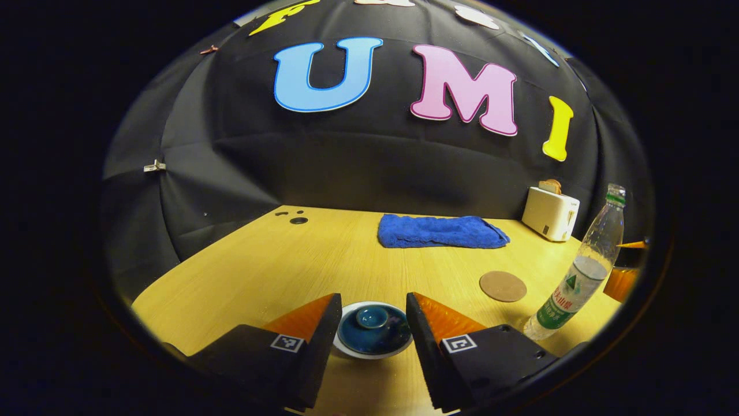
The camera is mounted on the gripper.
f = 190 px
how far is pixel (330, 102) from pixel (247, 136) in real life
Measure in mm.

302

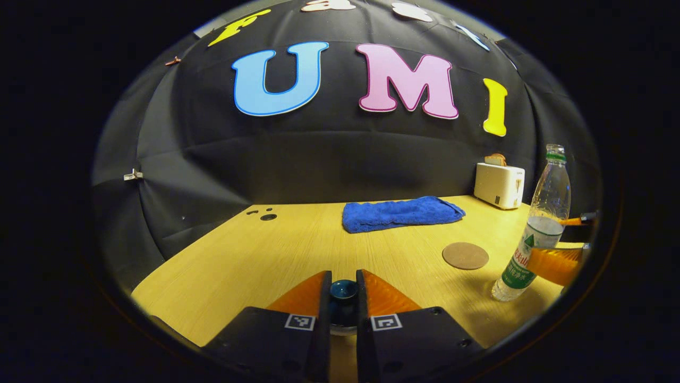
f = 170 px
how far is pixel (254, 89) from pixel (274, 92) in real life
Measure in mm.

78

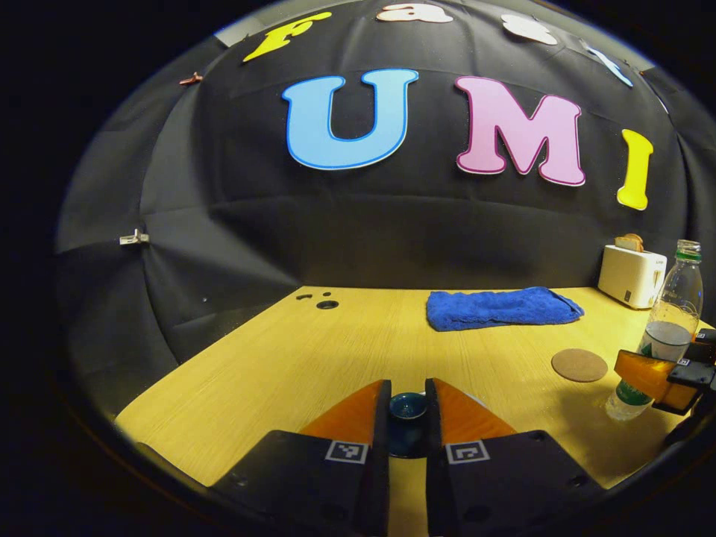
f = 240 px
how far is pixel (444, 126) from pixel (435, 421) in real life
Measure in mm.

568

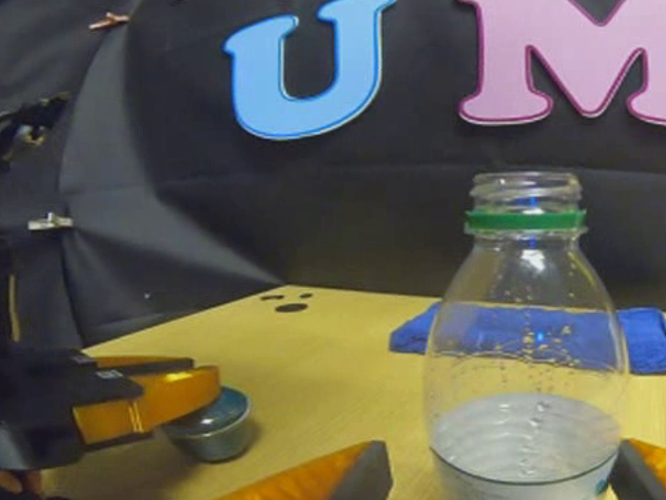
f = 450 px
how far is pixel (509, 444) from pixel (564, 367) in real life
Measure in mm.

31

